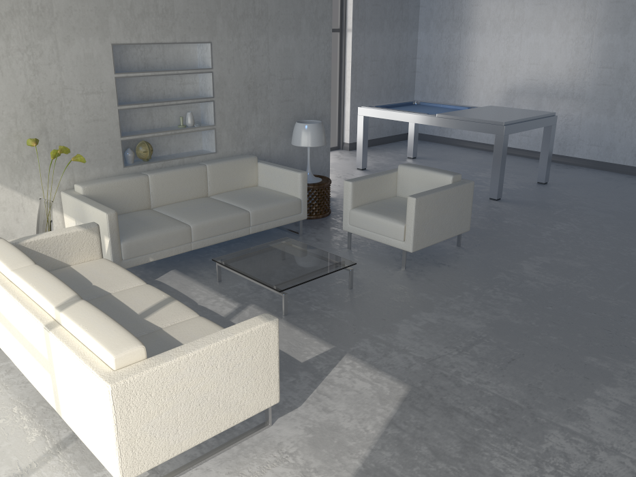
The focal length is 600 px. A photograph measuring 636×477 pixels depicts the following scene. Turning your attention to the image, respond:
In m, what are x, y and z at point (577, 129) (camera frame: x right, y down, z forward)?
(3.50, -1.47, 8.24)

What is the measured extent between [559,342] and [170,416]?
243cm

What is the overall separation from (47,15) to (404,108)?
4.73 metres

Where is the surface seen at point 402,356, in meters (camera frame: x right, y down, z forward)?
(0.49, 0.68, 3.52)

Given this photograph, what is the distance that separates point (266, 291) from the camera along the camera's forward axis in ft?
14.3

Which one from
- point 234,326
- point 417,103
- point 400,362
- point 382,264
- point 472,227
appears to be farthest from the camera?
point 417,103

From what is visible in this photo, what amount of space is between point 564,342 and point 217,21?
382cm

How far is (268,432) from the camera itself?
2848 mm

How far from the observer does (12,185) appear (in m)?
4.43

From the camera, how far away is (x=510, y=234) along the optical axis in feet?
18.3

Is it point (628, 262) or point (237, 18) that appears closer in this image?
point (628, 262)

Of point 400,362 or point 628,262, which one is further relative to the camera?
point 628,262

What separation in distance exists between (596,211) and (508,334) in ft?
10.4

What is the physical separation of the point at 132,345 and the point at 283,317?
1733mm

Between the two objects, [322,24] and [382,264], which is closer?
[382,264]

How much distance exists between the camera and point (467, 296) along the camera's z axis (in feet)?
14.1

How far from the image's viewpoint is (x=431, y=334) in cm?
377

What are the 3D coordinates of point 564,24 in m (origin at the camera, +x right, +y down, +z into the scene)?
(3.25, -2.83, 8.05)

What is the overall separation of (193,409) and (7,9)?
10.7 feet

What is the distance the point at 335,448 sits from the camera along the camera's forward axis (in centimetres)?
274

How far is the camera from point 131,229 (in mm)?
4455

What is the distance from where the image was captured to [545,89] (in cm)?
843

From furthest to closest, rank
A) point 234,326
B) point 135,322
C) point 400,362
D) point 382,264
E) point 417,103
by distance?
1. point 417,103
2. point 382,264
3. point 400,362
4. point 135,322
5. point 234,326
